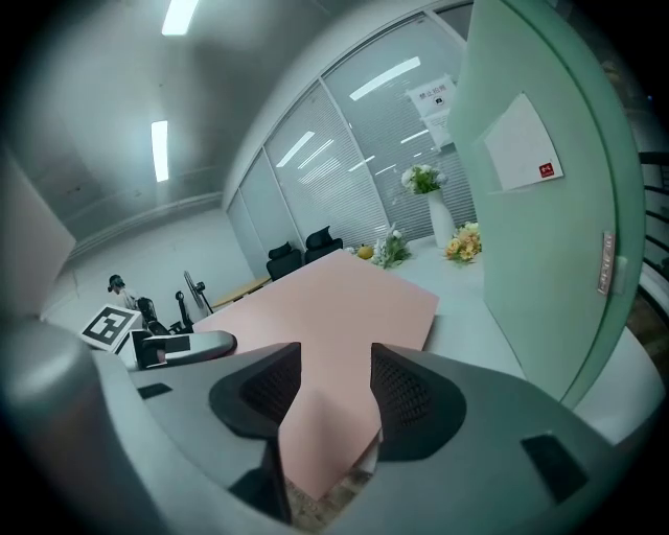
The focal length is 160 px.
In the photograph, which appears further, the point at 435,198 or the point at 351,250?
the point at 351,250

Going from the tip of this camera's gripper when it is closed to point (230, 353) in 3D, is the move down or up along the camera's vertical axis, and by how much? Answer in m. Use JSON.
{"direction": "down", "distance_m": 0.046}

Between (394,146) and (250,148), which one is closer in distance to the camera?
(394,146)

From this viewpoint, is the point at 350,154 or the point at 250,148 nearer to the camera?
the point at 350,154

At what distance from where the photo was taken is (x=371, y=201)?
123.0 centimetres

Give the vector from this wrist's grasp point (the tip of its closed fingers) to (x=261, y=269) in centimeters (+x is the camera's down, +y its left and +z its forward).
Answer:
(-1.1, 146.3, 303.9)

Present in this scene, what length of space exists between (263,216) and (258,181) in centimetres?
54.9

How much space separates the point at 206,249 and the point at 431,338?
4169 mm

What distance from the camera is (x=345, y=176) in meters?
1.271

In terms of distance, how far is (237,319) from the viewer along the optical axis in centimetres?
18.8

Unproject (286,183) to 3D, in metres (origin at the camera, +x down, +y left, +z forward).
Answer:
(-1.007, 0.543, 1.733)

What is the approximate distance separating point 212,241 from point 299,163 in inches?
116.99

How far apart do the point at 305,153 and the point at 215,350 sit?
178.9 cm

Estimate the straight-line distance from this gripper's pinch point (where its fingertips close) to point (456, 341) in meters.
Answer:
0.237

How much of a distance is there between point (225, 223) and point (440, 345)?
437.4 cm

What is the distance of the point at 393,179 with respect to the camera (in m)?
1.057

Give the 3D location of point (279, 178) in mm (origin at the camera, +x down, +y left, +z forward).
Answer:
(-1115, 658, 1775)

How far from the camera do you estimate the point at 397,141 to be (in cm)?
91.2

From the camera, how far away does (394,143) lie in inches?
36.64

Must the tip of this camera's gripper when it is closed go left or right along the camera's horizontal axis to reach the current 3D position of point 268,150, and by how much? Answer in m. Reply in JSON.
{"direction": "left", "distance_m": 0.822}

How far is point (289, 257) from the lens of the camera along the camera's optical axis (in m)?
2.035

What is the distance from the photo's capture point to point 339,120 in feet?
3.475

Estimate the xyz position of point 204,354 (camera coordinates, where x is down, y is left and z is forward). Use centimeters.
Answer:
(9.4, 13.6, 12.8)

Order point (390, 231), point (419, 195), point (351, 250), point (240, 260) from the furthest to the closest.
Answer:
point (240, 260) > point (419, 195) > point (351, 250) > point (390, 231)

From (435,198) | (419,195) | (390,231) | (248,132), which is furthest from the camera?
(248,132)

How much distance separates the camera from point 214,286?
10.033ft

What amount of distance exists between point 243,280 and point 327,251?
116.33 inches
